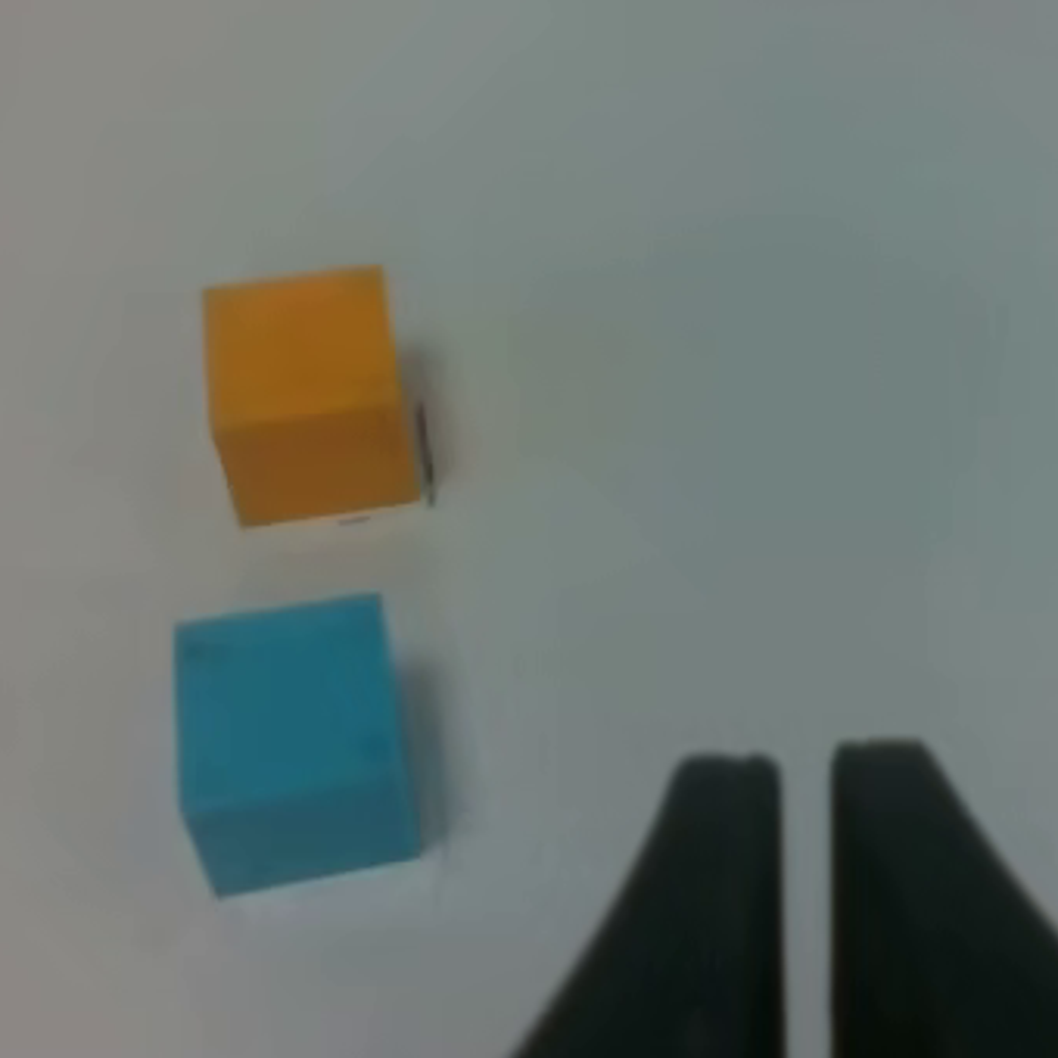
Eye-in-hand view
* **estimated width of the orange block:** 4 cm.
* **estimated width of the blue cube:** 4 cm.
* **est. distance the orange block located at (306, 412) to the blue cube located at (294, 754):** 8 cm.
